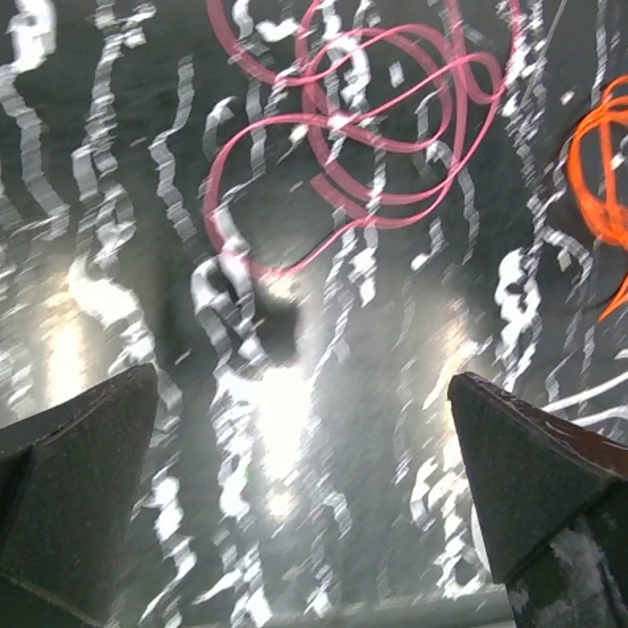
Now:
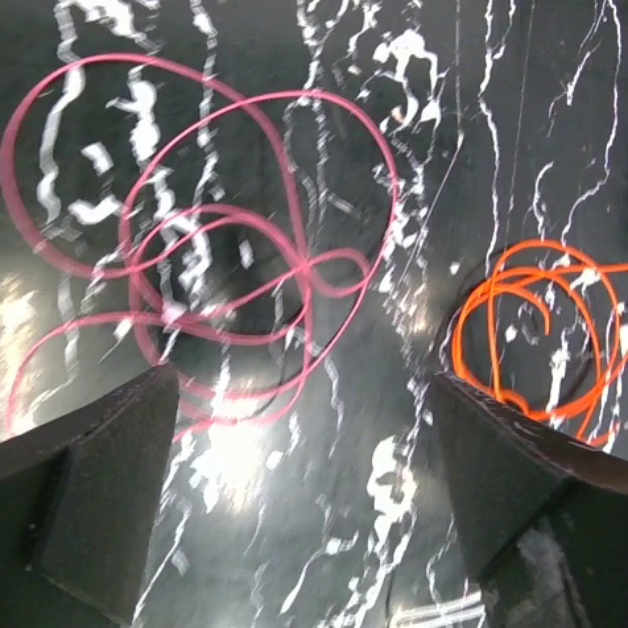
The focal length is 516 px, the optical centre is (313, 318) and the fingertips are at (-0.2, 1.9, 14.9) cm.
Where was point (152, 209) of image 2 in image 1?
[321, 30]
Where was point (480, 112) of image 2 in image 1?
out of view
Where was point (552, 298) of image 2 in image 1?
out of view
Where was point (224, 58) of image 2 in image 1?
out of view
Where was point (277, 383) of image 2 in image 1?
[422, 190]
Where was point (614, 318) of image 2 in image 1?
out of view
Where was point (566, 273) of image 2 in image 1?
out of view
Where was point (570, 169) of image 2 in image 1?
out of view
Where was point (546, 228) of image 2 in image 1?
out of view
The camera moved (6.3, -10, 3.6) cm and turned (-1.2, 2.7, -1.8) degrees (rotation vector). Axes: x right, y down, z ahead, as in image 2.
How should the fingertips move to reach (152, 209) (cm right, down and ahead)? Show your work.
Match in image 1: (321, 30)
Lens distortion: small
Corrected for the turn = (321, 30) rotated by (1.2, -2.7, 1.8) degrees = (306, 16)
Parallax in y = 16 - 209 = -193 px
Pixels from centre = 16 - 318 = -302 px
Depth = (focal length × move down - pixels from centre × move ahead) / parallax = (516 × (-10) - (-302) × 3.6) / (-193) = (-5160 - (-1087.2)) / (-193) = -4072.8 / (-193) = 21.1 cm
Right of the camera = (x - centre x) × depth / focal length = (152 - 313) × 21.1 / 516 = -6.6 cm
Down from the camera = (y - centre y) × depth / focal length = (209 - 318) × 21.1 / 516 = -4.5 cm
Offset = (right, down, depth) - fingertips = (-6.6, -4.5, 21.1) - (-0.2, 1.9, 14.9) = (-6.4, -6.4, 6.2) cm
Between the fingers? no
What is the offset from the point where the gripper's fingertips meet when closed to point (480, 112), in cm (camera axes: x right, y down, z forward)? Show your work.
Match in image 1: out of view, so can't triangulate
Estimated depth ≈ 24.4 cm
Right of the camera = (x - centre x) × depth / focal length = (480 - 313) × 24.4 / 516 = 7.9 cm
Down from the camera = (y - centre y) × depth / focal length = (112 - 318) × 24.4 / 516 = -9.7 cm
Offset = (right, down, depth) - fingertips = (7.9, -9.7, 24.4) - (-0.2, 1.9, 14.9) = (8.1, -11.6, 9.5) cm
Between the fingers? no
